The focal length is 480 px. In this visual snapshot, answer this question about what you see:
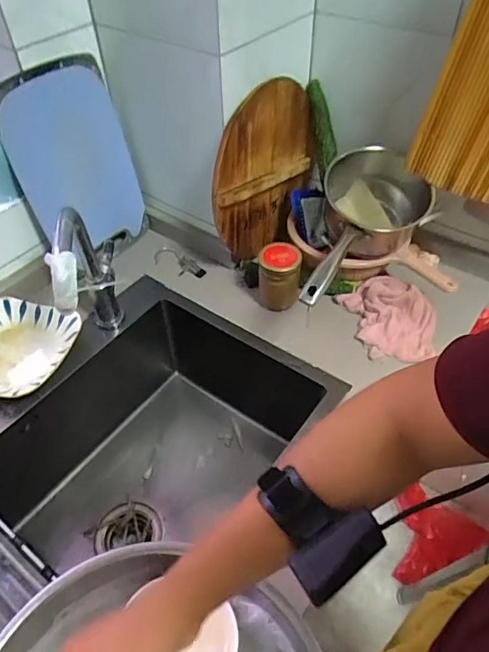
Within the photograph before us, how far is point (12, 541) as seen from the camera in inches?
24.28

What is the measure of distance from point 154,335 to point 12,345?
0.25m

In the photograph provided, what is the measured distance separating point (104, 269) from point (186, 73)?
34.3 cm

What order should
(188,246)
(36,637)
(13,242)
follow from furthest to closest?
(188,246) → (13,242) → (36,637)

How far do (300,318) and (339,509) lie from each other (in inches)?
18.58

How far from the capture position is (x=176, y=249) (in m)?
0.96

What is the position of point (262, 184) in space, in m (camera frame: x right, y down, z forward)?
(0.031, -0.246, 0.840)

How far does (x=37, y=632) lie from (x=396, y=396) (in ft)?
1.37

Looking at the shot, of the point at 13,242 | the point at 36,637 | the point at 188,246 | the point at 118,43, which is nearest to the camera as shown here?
the point at 36,637

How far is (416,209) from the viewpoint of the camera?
0.81 metres

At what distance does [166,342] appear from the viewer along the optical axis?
3.087 feet

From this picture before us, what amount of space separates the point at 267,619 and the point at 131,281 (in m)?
0.64

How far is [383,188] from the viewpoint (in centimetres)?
86.8

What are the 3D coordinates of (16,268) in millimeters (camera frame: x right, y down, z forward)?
(-406, -103, 860)

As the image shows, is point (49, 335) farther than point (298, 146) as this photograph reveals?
No

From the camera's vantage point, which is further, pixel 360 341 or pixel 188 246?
pixel 188 246

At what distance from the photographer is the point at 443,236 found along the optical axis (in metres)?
0.90

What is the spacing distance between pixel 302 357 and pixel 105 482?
0.43m

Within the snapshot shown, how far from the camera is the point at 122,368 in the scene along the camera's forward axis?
1016 mm

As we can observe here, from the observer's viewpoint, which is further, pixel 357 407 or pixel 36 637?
pixel 36 637

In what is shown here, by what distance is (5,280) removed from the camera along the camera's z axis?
852 mm

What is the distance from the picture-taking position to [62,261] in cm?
58.3

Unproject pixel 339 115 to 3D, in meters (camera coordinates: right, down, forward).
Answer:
(0.186, -0.413, 0.949)
